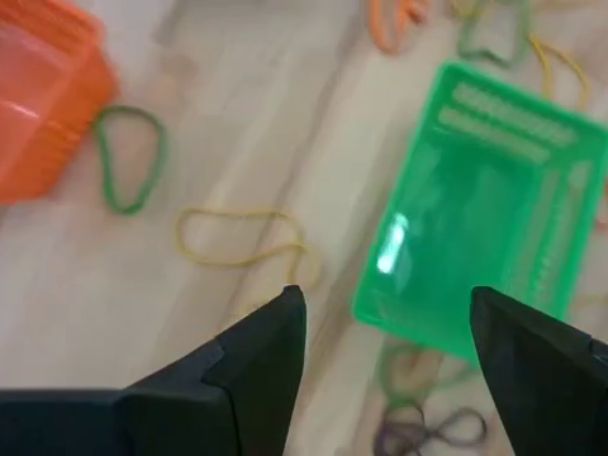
<question>Does the orange basket seen at (29,81) lie left or right of the jaws?
A. right
B. left</question>
<answer>B. left</answer>
<question>What distance separates the orange basket seen at (29,81) from the camera?
A. 24.8 centimetres
B. 10.0 centimetres
C. 15.7 centimetres</question>
<answer>A. 24.8 centimetres</answer>
<question>Report the orange basket seen at (29,81)'s offset above or below the gripper's aim line in the gripper frame.
A. up: 5.7 centimetres
B. down: 5.7 centimetres</question>
<answer>A. up: 5.7 centimetres</answer>
<question>From the tips of the fingers, how far forward along the approach axis is the green basket seen at (485,223)?
A. 16.8 centimetres
B. 8.4 centimetres</question>
<answer>A. 16.8 centimetres</answer>
